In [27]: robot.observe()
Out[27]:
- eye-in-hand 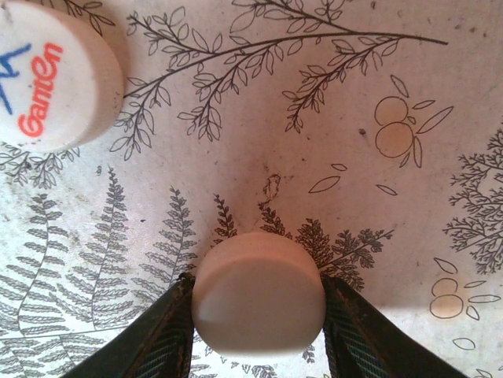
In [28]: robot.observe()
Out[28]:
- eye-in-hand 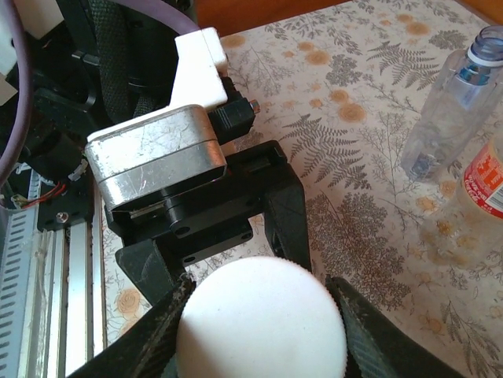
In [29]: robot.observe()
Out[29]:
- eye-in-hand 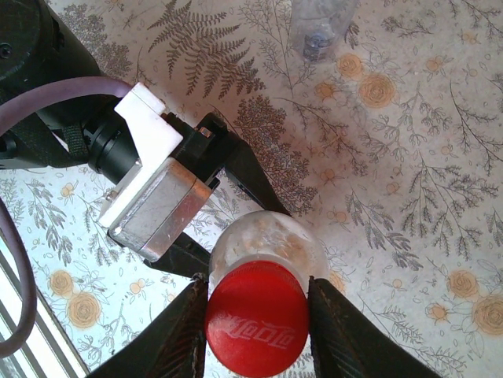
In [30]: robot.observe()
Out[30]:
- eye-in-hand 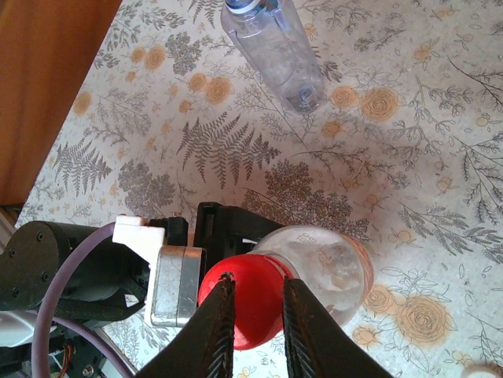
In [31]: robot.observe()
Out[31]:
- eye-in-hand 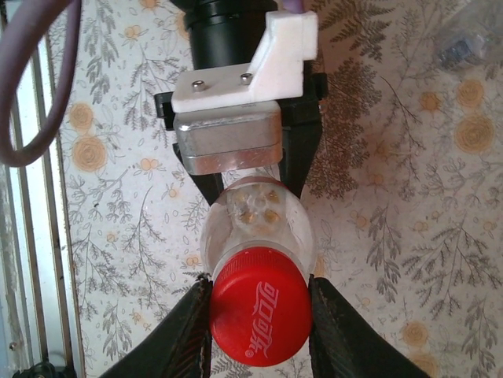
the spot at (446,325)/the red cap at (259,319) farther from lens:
spot at (446,325)
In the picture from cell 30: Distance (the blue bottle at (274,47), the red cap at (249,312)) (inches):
9
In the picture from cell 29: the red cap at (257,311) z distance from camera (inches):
3
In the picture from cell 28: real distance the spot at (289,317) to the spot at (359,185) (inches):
14
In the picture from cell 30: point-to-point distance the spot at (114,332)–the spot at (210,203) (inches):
14
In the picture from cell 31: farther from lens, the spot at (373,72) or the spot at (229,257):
spot at (373,72)
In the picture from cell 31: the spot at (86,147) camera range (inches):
13
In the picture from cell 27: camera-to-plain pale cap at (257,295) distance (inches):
3
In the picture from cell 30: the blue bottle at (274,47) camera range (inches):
10
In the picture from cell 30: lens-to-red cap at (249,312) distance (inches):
4
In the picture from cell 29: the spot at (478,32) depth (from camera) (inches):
13
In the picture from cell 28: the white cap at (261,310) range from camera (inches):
3
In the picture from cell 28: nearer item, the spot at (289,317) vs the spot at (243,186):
spot at (289,317)
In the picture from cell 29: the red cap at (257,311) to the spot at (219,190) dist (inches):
10
